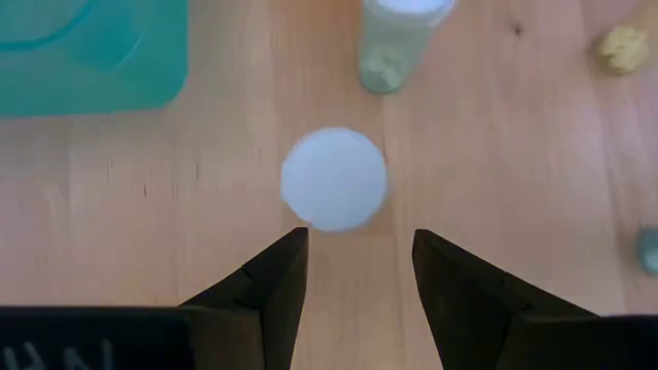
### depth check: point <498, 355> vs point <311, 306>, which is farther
point <311, 306>

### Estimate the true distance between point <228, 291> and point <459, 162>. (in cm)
11.4

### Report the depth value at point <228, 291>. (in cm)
6.5

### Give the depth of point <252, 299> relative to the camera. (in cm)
6.2

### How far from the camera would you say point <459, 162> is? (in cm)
14.5

